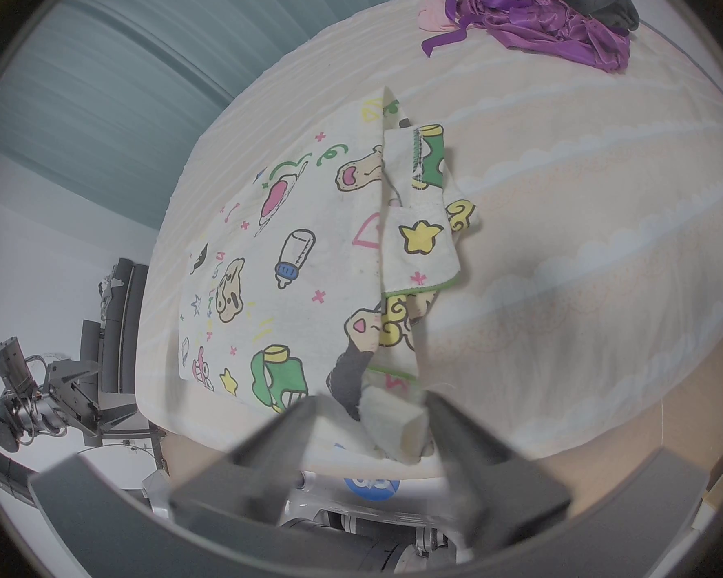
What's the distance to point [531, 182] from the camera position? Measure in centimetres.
Approx. 10.3 centimetres.
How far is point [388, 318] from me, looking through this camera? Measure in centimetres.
Approx. 9.9 centimetres.
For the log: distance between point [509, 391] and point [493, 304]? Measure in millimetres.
Approx. 46 millimetres.
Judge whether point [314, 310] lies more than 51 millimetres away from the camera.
Yes.
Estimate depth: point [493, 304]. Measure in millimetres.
Approx. 101 millimetres.
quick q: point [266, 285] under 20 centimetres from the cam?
Yes.
